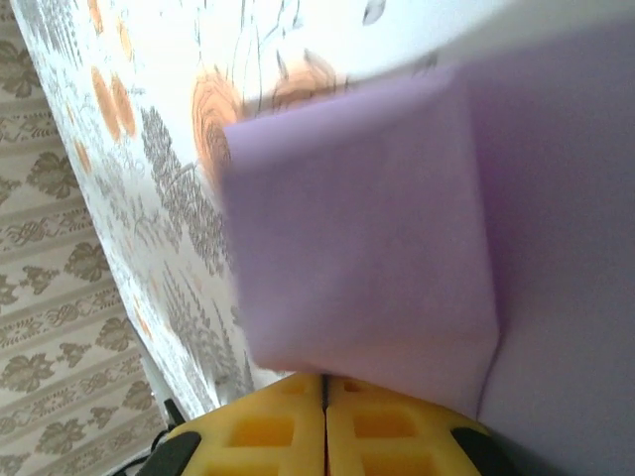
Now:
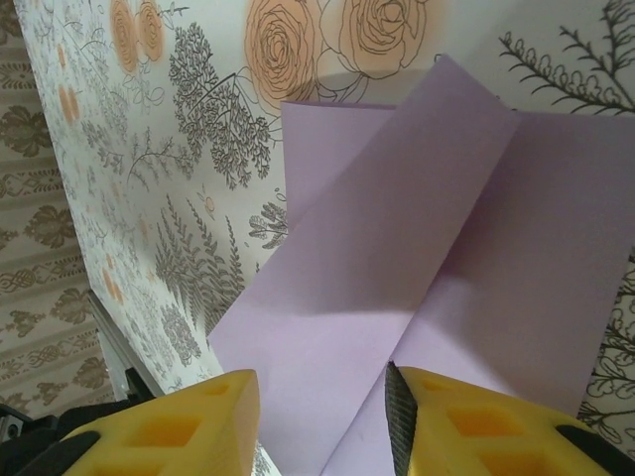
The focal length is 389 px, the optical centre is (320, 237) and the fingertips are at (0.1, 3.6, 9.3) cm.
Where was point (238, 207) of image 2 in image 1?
[219, 294]
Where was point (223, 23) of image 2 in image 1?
[174, 113]
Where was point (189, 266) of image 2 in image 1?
[192, 330]
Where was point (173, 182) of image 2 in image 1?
[166, 251]
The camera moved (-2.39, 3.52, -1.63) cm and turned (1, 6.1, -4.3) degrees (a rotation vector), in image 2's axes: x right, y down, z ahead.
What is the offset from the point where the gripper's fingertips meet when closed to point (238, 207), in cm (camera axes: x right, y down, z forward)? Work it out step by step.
Match in image 1: (219, 294)
Lens distortion: small
With the camera's turn undone = (219, 294) rotated by (-1, -6.1, 4.3) degrees = (169, 293)
Disparity in y = 293 − 207 = 86 px
Pixels from centre = 293 − 237 = 56 px
Depth = (focal length × move down − pixels from centre × move ahead) / disparity = (389 × 3.52 − 56 × (-1.63)) / 86 = (1369.28 − (-91.28)) / 86 = 1460.56 / 86 = 17.0 cm
Right of the camera = (x − centre x) × depth / focal length = (238 − 320) × 17.0 / 389 = -3.6 cm
Down from the camera = (y − centre y) × depth / focal length = (207 − 237) × 17.0 / 389 = -1.3 cm
From the fingertips = (right, down, depth) − fingertips = (-3.6, -1.3, 17.0) − (0.1, 3.6, 9.3) = (-3.7, -4.9, 7.7) cm
Between the fingers? no
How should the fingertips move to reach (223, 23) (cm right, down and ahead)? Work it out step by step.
Match in image 1: (174, 113)
Lens distortion: small
With the camera's turn undone = (174, 113) rotated by (-1, -6.1, 4.3) degrees = (136, 102)
Disparity in x = 136 − 223 = -87 px
Pixels from centre = 136 − 320 = -184 px
Depth = (focal length × move right − pixels from centre × move ahead) / disparity = (389 × (-2.39) − (-184) × (-1.63)) / (-87) = (-929.71 − 299.92) / (-87) = -1229.63 / (-87) = 14.1 cm
Right of the camera ≈ -3.6 cm
Down from the camera ≈ -7.9 cm
From the fingertips = (right, down, depth) − fingertips = (-3.6, -7.9, 14.1) − (0.1, 3.6, 9.3) = (-3.7, -11.5, 4.8) cm
Between the fingers? no
